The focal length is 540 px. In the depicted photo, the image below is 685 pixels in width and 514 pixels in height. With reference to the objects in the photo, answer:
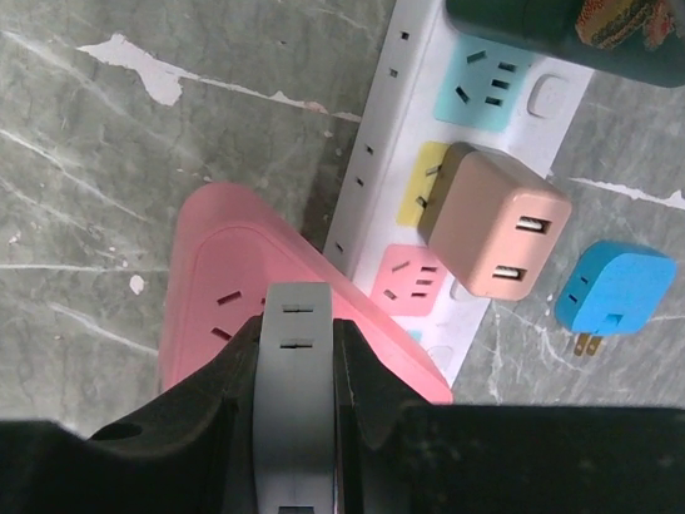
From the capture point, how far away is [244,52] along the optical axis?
188 millimetres

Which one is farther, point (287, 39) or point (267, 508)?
point (287, 39)

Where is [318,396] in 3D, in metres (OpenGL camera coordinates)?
(-0.005, -0.028, -0.111)

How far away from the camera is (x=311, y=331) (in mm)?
122

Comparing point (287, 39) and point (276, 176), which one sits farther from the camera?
point (276, 176)

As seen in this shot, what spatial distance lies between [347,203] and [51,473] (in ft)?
0.608

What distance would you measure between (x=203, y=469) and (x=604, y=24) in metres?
0.131

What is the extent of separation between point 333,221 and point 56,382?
0.134 meters

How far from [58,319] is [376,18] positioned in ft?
0.550

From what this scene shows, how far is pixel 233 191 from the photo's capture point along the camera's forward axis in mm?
180

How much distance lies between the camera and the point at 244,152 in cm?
20.6

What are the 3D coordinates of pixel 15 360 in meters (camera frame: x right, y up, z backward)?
(-0.130, -0.041, -0.211)

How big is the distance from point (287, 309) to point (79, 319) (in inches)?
4.89

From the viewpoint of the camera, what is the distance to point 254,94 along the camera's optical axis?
0.197 m

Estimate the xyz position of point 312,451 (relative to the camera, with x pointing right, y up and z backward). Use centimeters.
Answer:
(-0.6, -3.9, -10.7)

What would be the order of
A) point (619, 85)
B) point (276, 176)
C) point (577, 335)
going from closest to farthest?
point (276, 176) < point (619, 85) < point (577, 335)

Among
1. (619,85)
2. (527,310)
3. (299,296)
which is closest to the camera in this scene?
(299,296)

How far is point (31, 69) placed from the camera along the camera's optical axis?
0.546 ft

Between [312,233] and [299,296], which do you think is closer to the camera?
[299,296]

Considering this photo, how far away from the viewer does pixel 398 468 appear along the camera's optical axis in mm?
42

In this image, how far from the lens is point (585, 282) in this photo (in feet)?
1.007

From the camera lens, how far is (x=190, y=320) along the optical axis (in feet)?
0.544

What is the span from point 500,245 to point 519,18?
2.59 inches
